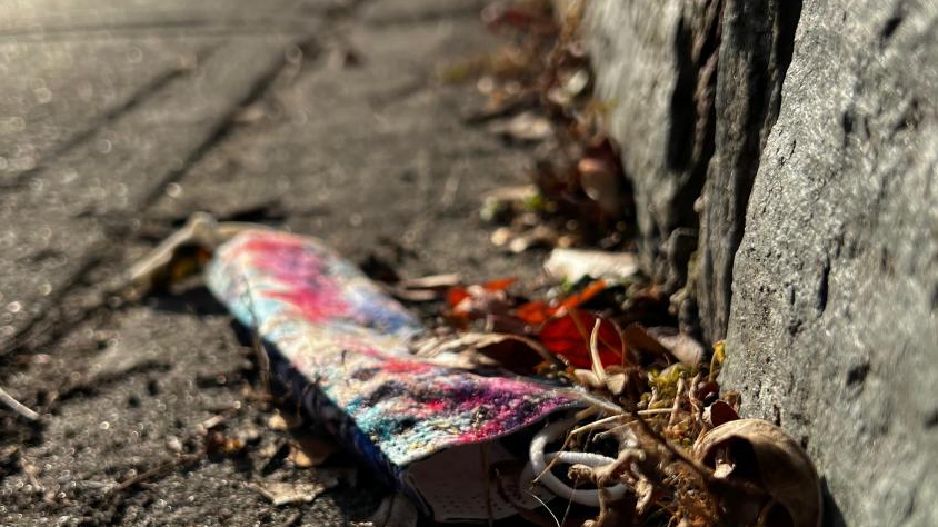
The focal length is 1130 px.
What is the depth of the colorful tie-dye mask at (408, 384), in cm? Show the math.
Edges: (207, 261), (621, 496)
Physical span ≈ 18.0 cm
Span in pixels = √((621 − 207)² + (496 − 261)²) = 476 px
Depth = focal length × physical span ÷ span in pixels = 1130 × 18.0 ÷ 476 = 42.7 cm
